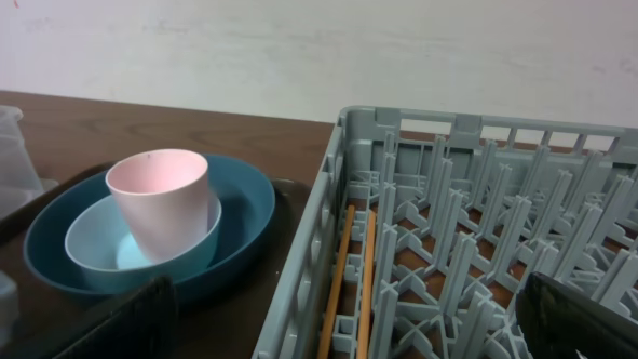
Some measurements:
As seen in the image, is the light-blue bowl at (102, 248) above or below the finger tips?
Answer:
above
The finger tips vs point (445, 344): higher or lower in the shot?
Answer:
higher
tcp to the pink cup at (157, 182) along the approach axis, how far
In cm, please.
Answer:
around 21.0 cm
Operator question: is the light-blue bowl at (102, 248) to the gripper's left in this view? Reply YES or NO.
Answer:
YES
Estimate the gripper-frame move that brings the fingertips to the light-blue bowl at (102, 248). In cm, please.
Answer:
left by 21.1 cm; down by 11.2 cm; forward by 17.7 cm
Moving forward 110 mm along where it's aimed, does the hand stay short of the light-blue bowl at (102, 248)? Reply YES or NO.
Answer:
YES
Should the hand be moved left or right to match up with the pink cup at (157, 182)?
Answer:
left
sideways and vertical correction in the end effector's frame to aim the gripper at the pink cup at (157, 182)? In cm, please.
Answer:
left by 16.8 cm; down by 6.4 cm
